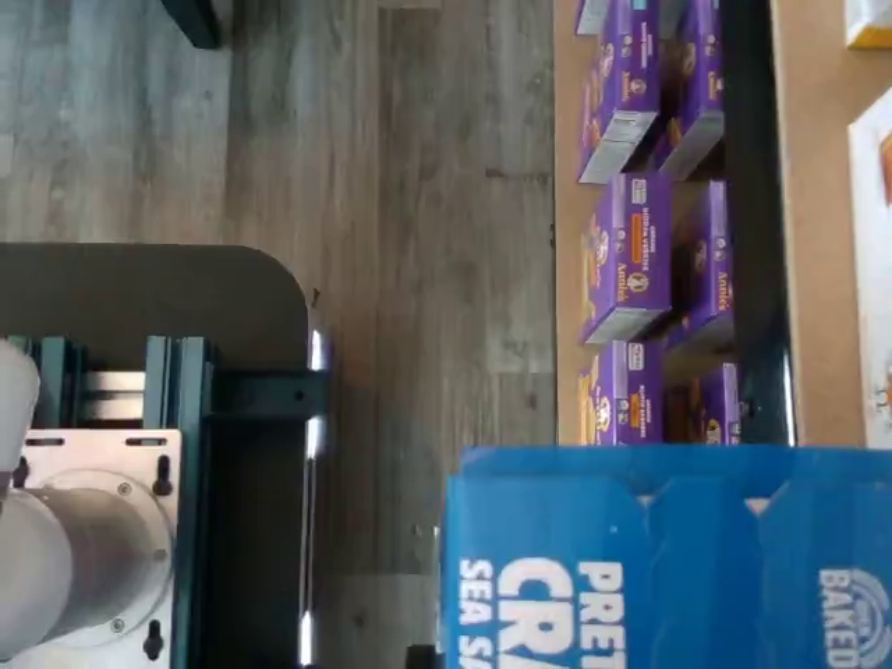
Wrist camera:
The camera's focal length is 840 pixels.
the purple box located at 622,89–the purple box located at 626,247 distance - 6.6 inches
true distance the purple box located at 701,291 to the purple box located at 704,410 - 4.7 inches
